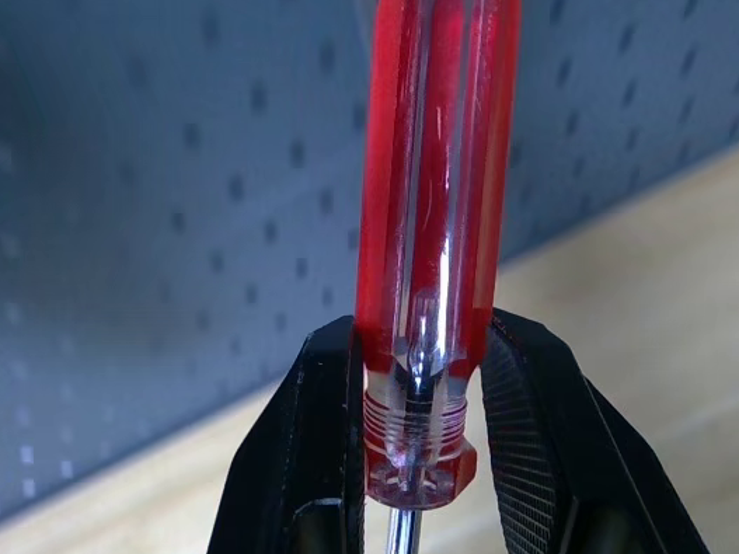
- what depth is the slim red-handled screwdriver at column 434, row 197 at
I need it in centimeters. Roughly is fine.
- 8 centimeters.
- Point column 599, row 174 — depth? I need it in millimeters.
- 242 millimeters.
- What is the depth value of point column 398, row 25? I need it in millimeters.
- 82 millimeters.
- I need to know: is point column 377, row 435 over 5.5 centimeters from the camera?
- Yes.
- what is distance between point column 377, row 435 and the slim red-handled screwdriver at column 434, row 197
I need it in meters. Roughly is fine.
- 0.04 meters.
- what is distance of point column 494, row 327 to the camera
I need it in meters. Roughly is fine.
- 0.09 meters.
